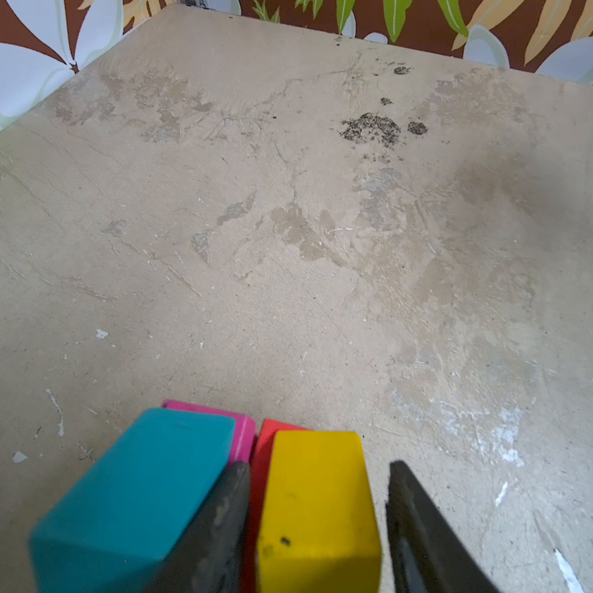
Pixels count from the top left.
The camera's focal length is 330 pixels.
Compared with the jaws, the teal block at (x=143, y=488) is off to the left.
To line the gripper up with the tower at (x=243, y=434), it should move 2 cm to the left and 1 cm up.
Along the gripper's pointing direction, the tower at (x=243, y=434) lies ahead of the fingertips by 1 cm.
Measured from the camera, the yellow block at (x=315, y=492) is 9 cm away.
